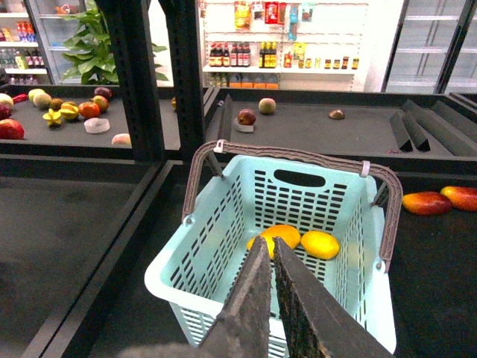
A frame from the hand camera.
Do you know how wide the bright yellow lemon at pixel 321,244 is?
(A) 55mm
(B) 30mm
(A) 55mm
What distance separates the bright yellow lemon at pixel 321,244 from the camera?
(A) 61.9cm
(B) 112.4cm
(A) 61.9cm
